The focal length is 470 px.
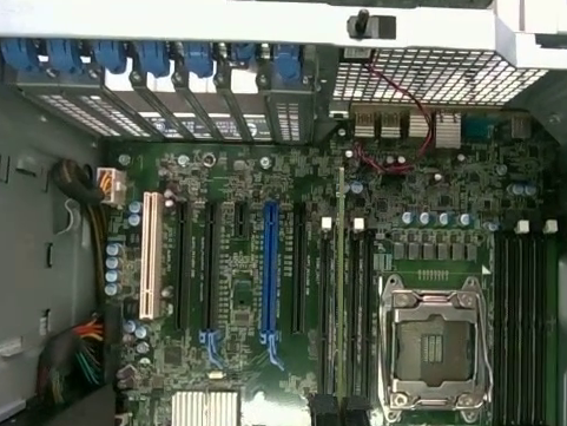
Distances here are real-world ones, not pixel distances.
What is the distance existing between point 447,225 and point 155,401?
0.240m

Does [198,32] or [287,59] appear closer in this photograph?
[198,32]

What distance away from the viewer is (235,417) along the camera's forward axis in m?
0.313

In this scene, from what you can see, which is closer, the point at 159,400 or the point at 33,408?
the point at 33,408

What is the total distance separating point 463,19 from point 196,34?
107 mm

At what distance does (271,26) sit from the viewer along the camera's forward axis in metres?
0.188

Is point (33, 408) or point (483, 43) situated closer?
point (483, 43)

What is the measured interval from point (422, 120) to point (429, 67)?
0.229 feet

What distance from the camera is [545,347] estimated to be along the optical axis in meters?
0.311

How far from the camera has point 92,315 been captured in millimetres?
306

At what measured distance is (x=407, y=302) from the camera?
1.038 feet

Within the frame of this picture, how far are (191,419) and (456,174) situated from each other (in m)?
0.253

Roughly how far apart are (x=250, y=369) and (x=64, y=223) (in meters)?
0.154

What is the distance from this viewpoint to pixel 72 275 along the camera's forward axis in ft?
0.993

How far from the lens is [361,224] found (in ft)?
1.010

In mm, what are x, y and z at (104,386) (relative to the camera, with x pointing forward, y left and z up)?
(292, 112, -109)

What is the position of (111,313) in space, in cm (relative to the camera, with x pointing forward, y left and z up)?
(31.3, 11.4, -6.7)

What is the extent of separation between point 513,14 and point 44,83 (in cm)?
33.5

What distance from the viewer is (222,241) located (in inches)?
13.06

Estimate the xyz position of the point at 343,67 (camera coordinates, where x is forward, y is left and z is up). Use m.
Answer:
(0.246, -0.032, 0.076)

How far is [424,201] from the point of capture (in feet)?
1.072

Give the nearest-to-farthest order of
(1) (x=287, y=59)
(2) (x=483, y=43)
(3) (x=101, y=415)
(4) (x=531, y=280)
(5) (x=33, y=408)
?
(2) (x=483, y=43) < (1) (x=287, y=59) < (5) (x=33, y=408) < (3) (x=101, y=415) < (4) (x=531, y=280)

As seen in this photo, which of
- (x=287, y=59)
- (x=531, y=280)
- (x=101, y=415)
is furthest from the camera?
(x=531, y=280)
